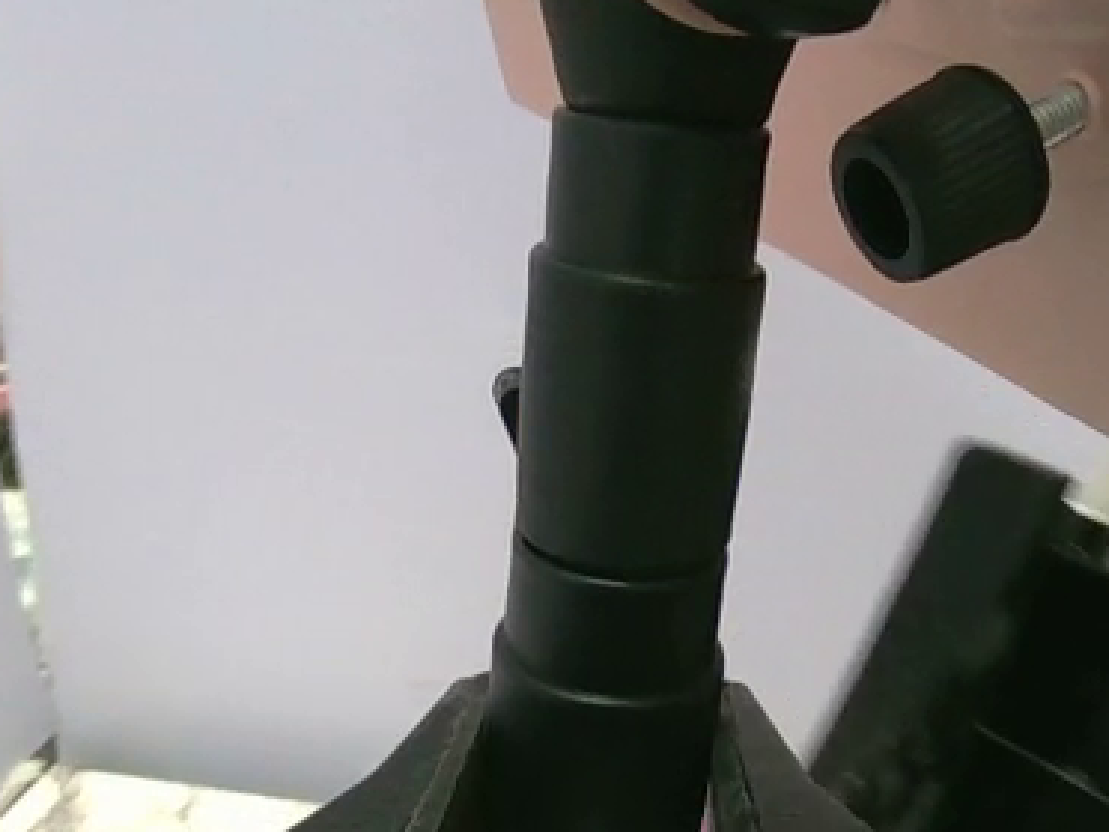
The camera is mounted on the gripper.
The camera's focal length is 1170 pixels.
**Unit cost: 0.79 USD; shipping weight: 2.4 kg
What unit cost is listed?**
The listed unit cost is 0.79 USD.

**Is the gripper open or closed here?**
It isn't clear from this view, because no gripper fingers can be clearly made out.

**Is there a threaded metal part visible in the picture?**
Yes, there is.

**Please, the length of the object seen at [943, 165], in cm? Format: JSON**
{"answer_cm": 2.8}

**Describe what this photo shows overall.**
A black, stepped cylindrical object runs up the middle of the view in front of a plain pale panel. At the upper right there is a pinkish surface with a ribbed black knob on a threaded metal screw. A blurry dark object sits at the lower right, and a bright, light-coloured surface shows at the lower left.

